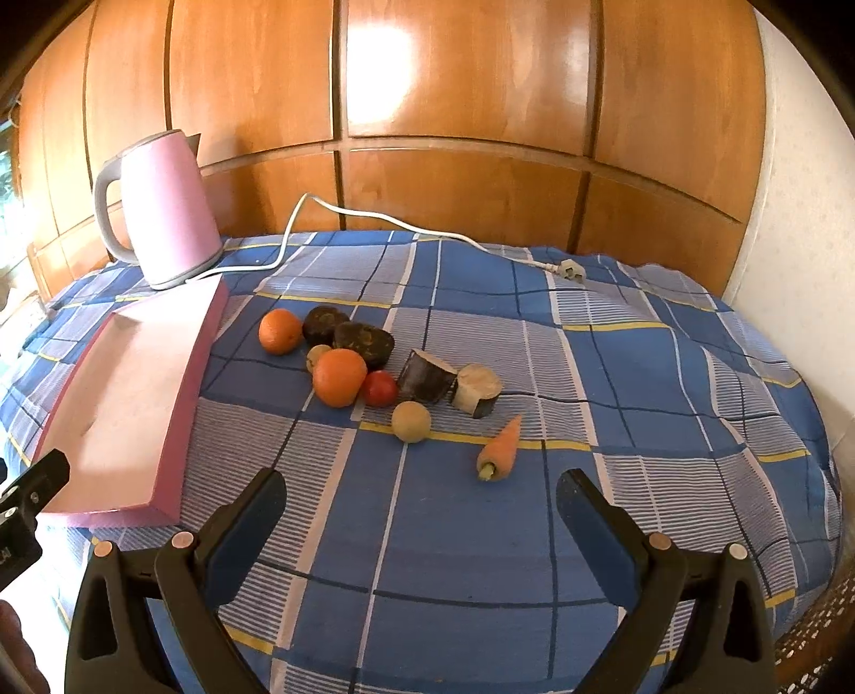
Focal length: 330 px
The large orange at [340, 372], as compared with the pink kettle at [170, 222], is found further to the right in the image.
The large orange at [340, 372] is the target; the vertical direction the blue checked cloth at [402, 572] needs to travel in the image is up.
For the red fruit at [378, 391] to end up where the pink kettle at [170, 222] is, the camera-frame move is 32.4 cm to the left, 22.4 cm up and 10.6 cm forward.
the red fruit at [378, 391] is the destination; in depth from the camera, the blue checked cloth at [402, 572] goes farther
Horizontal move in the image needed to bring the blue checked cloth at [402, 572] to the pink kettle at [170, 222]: left.
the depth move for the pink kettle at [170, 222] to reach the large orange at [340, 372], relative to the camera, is closer
